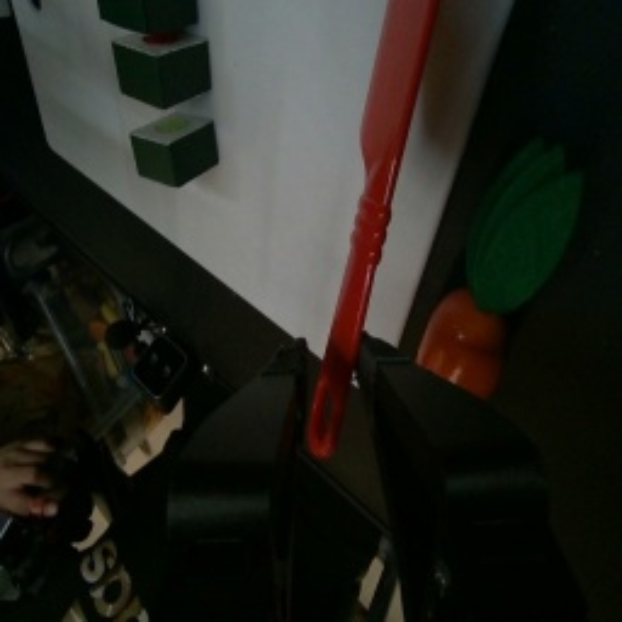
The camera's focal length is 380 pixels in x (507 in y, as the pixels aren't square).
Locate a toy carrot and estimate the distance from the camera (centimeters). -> x=475, y=343, 16.9 cm
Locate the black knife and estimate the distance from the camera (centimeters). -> Black knife not visible
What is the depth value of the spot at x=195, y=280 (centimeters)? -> ~31.8 cm
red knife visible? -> Yes
